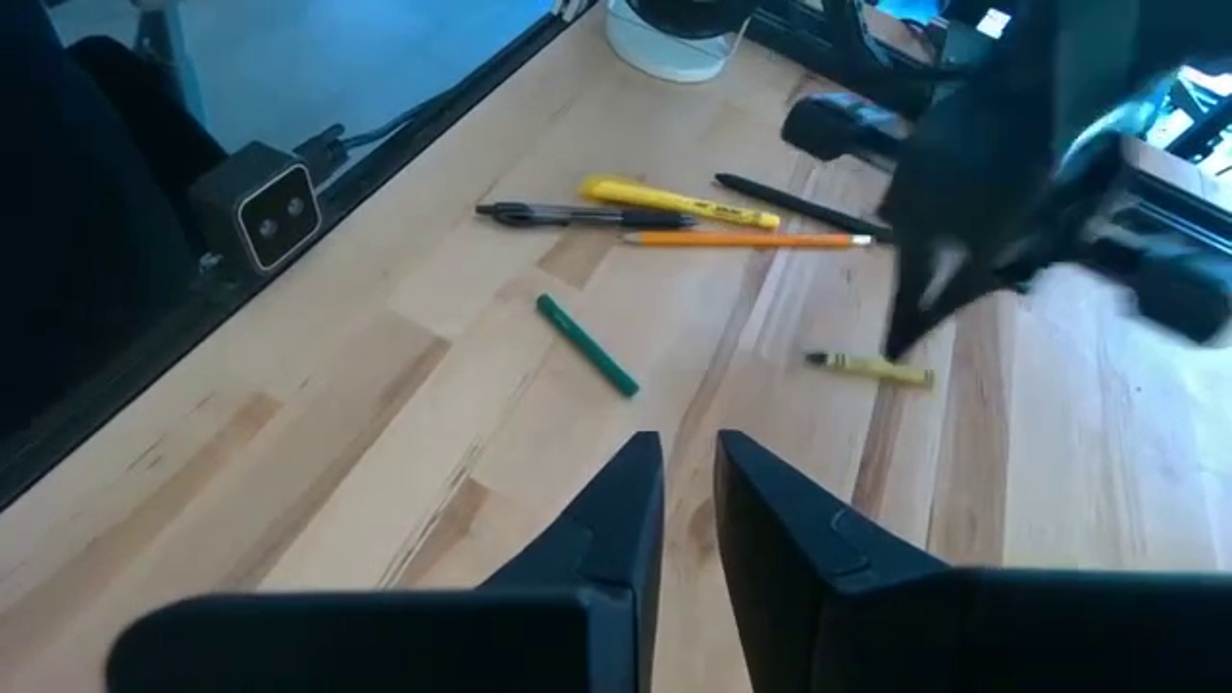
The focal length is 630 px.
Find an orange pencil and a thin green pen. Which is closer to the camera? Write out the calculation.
Orange pencil: pixel (674, 239), depth ≈ 39.5 cm
Thin green pen: pixel (622, 382), depth ≈ 32.7 cm
Comparison: 32.7 < 39.5
Answer: thin green pen
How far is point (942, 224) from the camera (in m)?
0.256
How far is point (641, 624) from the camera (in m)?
0.069
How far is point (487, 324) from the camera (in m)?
0.331
